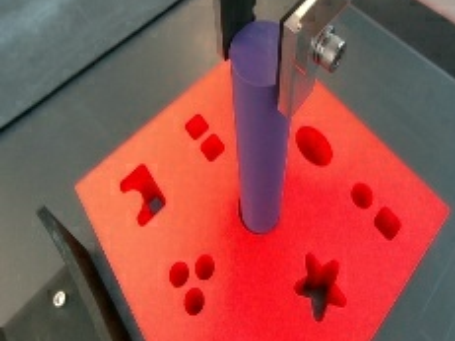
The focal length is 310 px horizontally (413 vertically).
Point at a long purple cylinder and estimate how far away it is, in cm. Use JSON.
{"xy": [260, 129], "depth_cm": 15.3}
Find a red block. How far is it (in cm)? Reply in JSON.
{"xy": [207, 294], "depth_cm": 22.3}
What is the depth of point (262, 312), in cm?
21.7
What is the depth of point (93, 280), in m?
0.242
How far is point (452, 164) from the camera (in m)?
0.322
